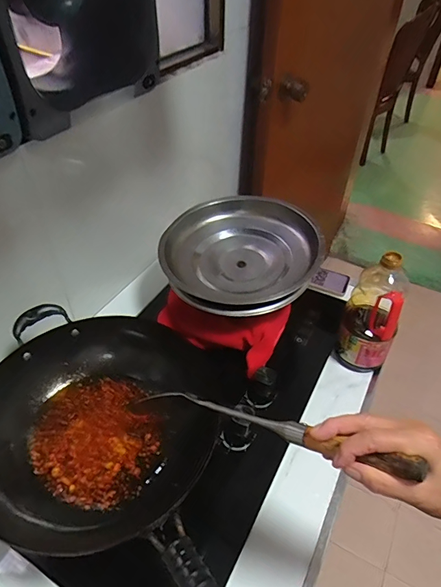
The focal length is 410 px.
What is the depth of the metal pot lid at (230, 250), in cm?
83.8
